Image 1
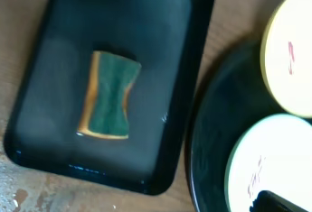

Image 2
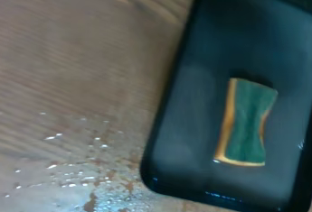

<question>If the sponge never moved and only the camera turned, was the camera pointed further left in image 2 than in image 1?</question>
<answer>Yes.</answer>
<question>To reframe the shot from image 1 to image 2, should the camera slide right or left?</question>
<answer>Left.</answer>
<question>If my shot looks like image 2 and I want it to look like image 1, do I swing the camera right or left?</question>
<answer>Right.</answer>
